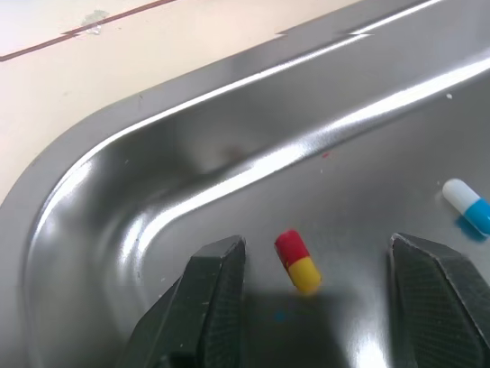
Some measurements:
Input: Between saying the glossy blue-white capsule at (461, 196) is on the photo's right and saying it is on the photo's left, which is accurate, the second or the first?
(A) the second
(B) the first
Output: (B)
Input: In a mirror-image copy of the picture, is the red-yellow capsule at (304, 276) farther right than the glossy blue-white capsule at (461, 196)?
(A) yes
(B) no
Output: (A)
